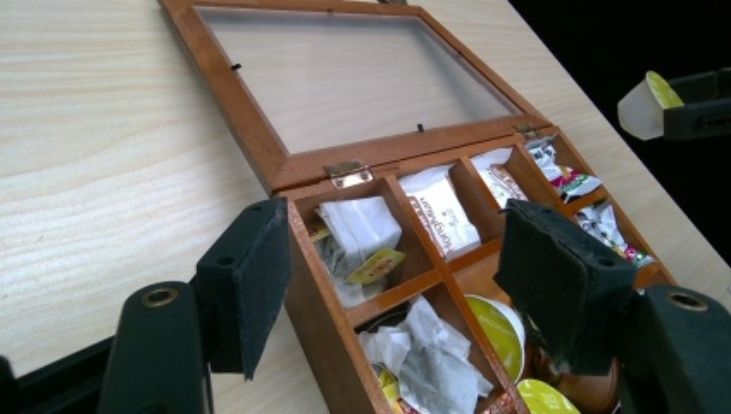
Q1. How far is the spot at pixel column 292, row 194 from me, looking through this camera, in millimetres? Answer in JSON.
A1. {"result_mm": 177}

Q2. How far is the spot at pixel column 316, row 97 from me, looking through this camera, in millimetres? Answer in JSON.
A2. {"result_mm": 288}

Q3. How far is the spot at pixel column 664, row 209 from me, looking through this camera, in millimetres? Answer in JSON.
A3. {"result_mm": 436}

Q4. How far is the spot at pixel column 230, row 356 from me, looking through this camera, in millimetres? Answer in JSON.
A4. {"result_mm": 72}

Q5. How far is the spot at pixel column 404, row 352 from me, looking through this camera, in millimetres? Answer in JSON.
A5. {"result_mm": 168}

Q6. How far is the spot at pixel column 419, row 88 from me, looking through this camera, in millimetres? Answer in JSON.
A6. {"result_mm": 350}

